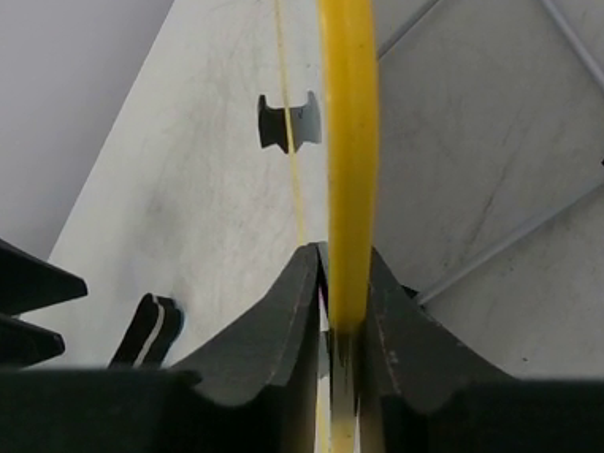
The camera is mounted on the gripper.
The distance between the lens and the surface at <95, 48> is 76 cm.
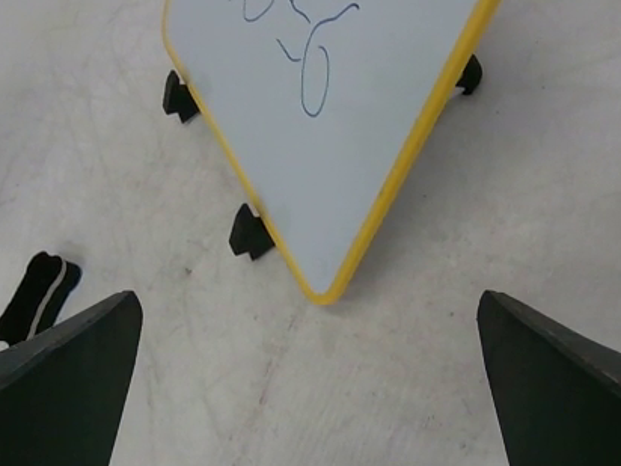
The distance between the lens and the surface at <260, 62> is 34 cm.
